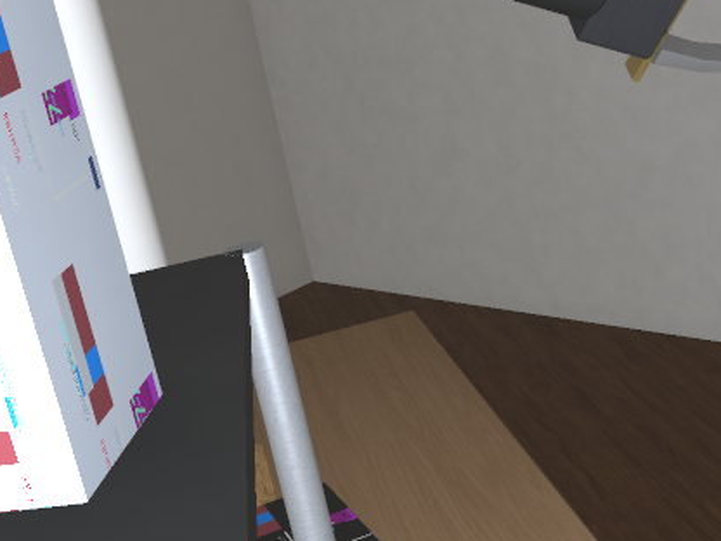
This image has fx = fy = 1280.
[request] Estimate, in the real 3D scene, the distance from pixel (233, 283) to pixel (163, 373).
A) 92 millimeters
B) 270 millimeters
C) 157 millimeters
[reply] A
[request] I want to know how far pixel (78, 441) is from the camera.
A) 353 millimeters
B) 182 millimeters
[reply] A
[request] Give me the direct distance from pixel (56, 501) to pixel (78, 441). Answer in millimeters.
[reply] 19 millimeters
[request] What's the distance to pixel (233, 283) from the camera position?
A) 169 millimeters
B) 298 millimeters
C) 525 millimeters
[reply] C
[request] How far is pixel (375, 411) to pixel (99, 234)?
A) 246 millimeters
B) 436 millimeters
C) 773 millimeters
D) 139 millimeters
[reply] C
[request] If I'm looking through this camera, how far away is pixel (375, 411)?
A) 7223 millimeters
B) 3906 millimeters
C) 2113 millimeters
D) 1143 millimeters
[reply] D
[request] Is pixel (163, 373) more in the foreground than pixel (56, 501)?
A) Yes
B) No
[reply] B
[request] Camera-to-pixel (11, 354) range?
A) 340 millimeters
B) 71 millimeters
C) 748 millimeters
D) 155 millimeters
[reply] A
